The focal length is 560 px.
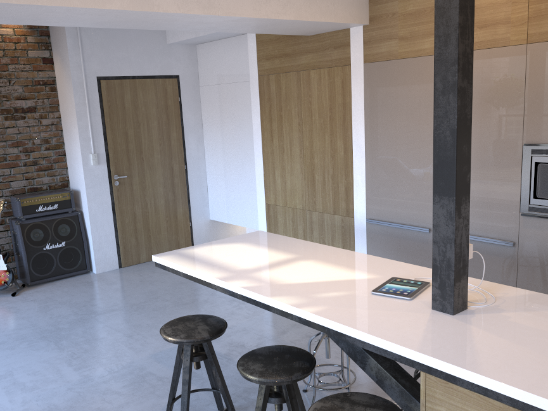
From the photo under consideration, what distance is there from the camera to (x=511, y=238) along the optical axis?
3447mm

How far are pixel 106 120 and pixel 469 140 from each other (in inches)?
188

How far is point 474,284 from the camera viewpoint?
2.51 meters

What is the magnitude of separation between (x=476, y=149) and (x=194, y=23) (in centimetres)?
190

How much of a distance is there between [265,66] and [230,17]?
1.66 m

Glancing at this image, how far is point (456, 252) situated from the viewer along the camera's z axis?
2136 mm

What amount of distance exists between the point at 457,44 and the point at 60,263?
5136 mm

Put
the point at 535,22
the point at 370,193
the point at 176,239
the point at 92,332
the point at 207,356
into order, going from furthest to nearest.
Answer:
1. the point at 176,239
2. the point at 92,332
3. the point at 370,193
4. the point at 535,22
5. the point at 207,356

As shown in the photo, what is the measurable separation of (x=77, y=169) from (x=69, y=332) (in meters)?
2.17

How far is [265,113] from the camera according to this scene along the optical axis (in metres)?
5.08

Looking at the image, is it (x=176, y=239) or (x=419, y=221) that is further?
(x=176, y=239)

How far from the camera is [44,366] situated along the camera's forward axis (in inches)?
156

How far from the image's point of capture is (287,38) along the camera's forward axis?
4704 mm

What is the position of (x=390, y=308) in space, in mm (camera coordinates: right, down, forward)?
(475, 418, 2283)

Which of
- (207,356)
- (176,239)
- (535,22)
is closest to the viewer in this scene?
(207,356)

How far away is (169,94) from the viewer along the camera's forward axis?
21.5ft

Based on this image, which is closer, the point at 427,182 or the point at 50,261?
the point at 427,182

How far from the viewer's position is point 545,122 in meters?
3.20

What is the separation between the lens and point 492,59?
3.38 m

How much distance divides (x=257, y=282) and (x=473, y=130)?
5.83 feet

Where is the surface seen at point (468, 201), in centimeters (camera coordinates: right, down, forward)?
(74, -2, 215)

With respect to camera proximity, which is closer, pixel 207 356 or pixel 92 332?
pixel 207 356

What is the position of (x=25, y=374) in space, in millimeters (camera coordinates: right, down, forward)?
(-1735, 1178, 3839)
